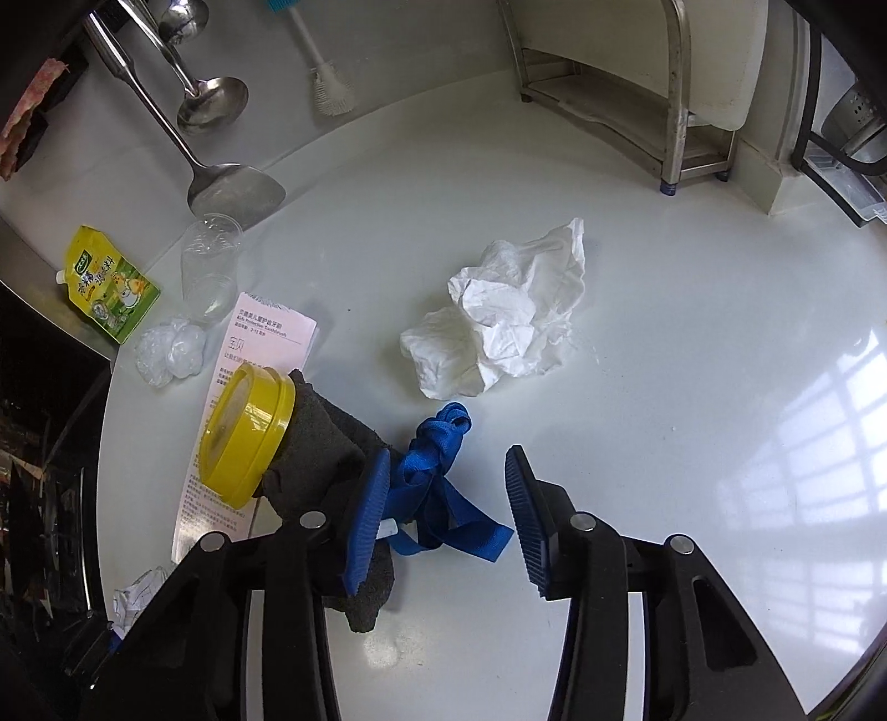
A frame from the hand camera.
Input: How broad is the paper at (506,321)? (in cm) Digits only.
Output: 8.7
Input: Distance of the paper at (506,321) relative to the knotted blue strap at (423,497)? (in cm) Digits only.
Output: 7.7
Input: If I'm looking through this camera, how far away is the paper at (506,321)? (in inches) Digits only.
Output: 5.3
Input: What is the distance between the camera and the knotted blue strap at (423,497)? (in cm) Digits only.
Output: 12.9
